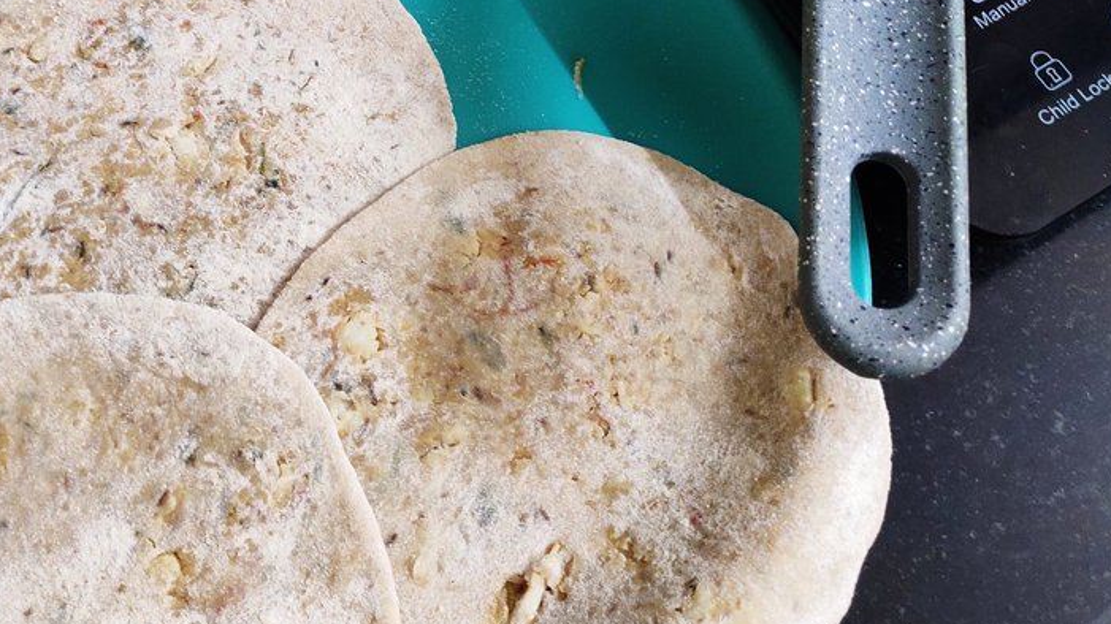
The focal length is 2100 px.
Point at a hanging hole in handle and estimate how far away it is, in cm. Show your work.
Location: (886, 228)
Opposite edges: (878, 156), (896, 308)
Size in the image = sqrt((896 - 878)^2 + (308 - 156)^2) = 153 px
Actual size ≈ 3.9 cm
Depth = focal length * actual size / size in the image = 2100 * 3.9 / 153 = 53.5 cm
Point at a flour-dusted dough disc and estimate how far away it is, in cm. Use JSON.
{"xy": [590, 469], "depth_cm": 49.3}
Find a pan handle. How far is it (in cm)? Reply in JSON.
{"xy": [885, 16], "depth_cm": 48.8}
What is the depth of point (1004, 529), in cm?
51.1
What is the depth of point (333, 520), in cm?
48.6
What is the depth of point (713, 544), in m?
0.482
